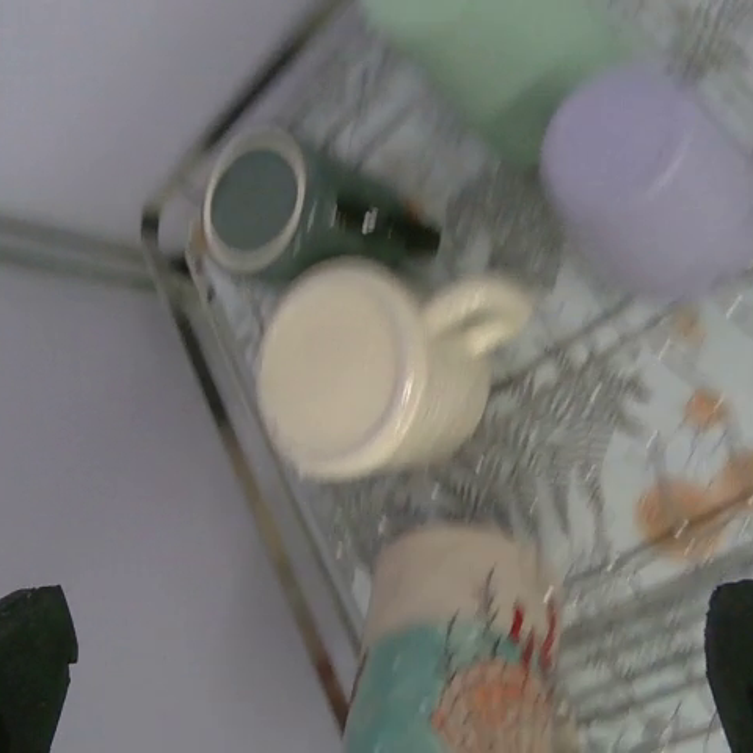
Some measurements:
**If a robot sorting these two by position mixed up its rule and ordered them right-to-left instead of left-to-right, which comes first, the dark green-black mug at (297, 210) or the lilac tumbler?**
the lilac tumbler

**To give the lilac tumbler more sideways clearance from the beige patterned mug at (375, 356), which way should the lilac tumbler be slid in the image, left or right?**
right

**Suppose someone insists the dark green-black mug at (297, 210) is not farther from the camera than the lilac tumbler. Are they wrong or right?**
wrong

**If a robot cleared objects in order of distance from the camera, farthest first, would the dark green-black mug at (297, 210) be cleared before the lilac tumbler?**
yes

